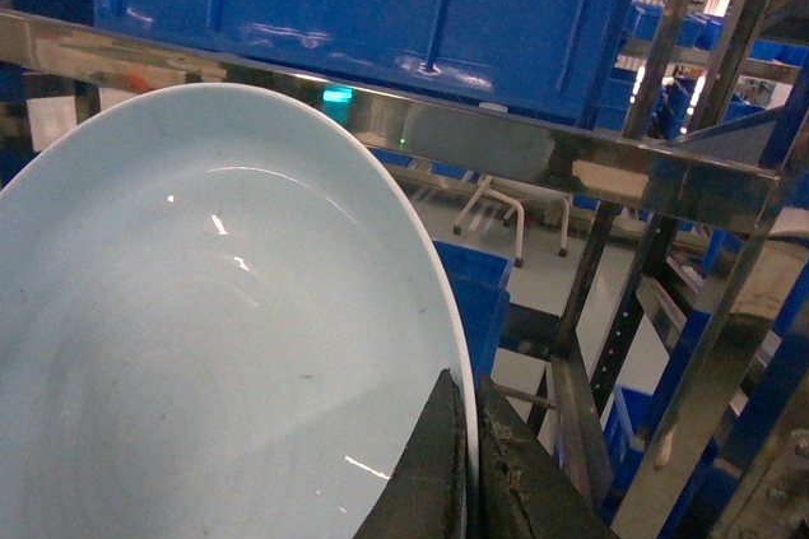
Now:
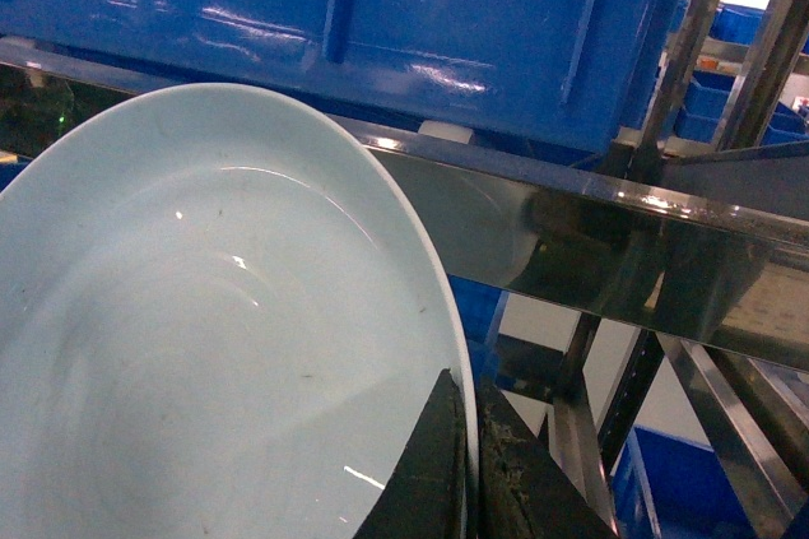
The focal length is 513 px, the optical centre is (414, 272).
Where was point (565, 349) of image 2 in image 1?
[560, 314]
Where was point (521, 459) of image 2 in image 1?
on the gripper
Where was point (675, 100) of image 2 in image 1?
[648, 100]
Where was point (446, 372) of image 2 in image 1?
on the gripper
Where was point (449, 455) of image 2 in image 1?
on the gripper
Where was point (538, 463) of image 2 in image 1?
on the gripper
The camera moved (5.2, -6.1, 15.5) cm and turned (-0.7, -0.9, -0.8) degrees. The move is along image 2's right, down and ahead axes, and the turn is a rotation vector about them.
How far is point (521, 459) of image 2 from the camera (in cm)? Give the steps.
Match in image 1: it moves with the camera, so can't triangulate
Depth by eye ≈ 7.5 cm
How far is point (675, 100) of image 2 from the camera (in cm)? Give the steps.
Match in image 1: (648, 100)
Lens distortion: small
With the camera's turn undone = (648, 100) rotated by (0.7, 0.9, 0.8) degrees = (661, 95)
Disparity in x = 661 - 675 = -14 px
Pixels from centre = 661 - 414 = 247 px
Depth = (focal length · move right - pixels from centre · move ahead) / disparity = (513 · 5.2 - 247 · 15.5) / (-14) = (2667.6 - 3828.5) / (-14) = -1160.9 / (-14) = 82.9 cm
